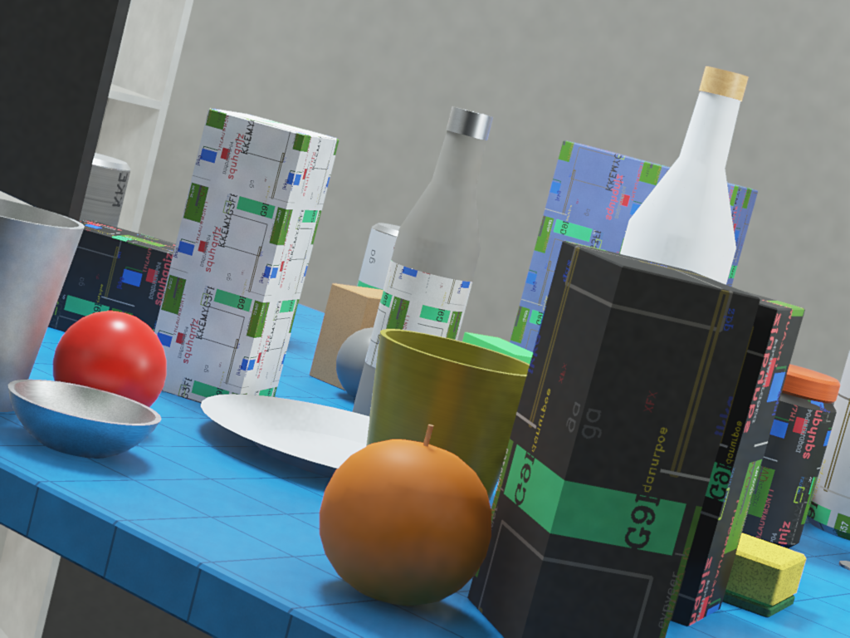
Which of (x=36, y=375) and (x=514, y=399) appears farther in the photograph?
(x=36, y=375)

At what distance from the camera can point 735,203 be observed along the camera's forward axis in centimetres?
152.8

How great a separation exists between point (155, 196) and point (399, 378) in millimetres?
3263

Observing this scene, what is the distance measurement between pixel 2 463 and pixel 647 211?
1.674 ft

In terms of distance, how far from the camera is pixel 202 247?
124.9cm

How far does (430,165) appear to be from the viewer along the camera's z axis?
14.799ft

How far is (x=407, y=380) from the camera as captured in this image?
987mm

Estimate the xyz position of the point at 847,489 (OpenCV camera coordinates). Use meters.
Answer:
(0.306, 0.123, 1.363)

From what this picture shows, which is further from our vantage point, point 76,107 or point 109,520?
point 76,107

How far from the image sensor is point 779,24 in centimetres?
492.5

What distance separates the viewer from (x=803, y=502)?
4.135ft

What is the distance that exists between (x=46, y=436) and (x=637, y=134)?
388.2 centimetres

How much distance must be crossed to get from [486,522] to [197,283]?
1.400 ft

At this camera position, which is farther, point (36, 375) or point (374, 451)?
point (36, 375)

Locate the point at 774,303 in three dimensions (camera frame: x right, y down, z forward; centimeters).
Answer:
(18.6, -0.8, 100.6)

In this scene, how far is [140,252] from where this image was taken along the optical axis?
1372mm

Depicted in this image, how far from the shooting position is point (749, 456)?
3.316 ft
